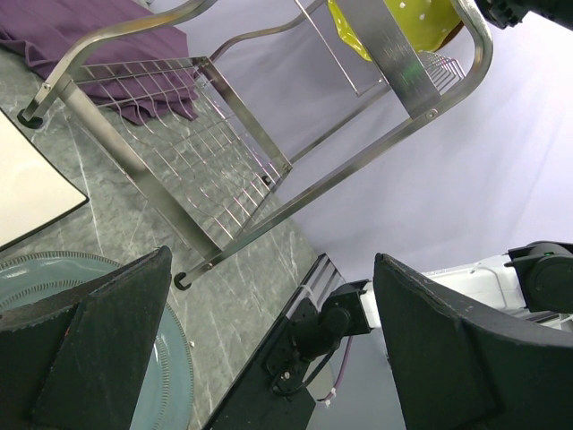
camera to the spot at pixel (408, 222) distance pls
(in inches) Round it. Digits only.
29
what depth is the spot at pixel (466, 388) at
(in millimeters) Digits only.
71
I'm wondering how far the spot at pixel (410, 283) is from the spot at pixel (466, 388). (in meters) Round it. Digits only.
0.04
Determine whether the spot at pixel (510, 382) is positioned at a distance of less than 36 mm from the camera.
nope
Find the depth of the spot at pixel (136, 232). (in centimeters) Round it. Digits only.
44
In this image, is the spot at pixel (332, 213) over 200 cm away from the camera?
nope
